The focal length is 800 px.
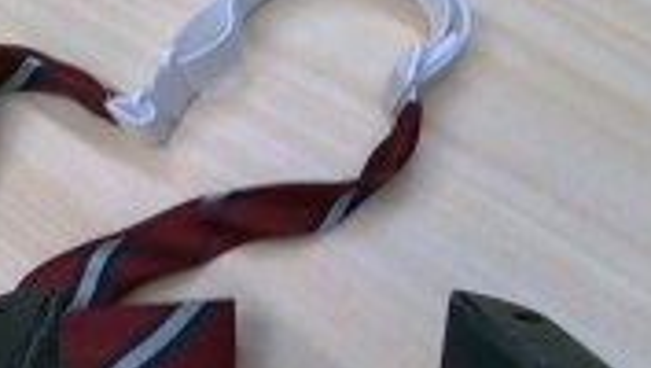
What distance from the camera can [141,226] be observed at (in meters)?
0.17

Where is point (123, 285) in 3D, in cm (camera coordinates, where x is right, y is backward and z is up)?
(-4.3, -16.6, -2.1)

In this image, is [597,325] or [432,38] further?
[432,38]

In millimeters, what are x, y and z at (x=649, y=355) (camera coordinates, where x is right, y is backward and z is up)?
(62, -167, -34)

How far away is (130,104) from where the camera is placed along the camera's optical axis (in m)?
0.18

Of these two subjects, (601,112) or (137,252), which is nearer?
(137,252)

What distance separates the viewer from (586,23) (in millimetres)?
200

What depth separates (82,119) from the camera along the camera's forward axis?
19.1 centimetres

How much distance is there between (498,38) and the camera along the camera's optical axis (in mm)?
199

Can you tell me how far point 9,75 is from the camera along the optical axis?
0.617 feet

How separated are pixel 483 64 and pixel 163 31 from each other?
0.08m

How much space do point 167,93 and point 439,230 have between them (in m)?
0.07

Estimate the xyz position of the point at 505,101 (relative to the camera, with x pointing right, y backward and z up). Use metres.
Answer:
(0.039, -0.192, 0.018)

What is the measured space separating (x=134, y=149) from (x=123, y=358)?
0.190ft

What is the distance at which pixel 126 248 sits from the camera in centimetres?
16.7

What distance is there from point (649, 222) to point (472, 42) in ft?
0.18

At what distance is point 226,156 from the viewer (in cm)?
18.7

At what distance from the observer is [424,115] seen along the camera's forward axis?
19.1cm

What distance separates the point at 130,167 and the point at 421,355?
7.8 cm

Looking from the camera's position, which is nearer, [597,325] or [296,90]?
[597,325]

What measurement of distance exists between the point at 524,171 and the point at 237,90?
0.07 m
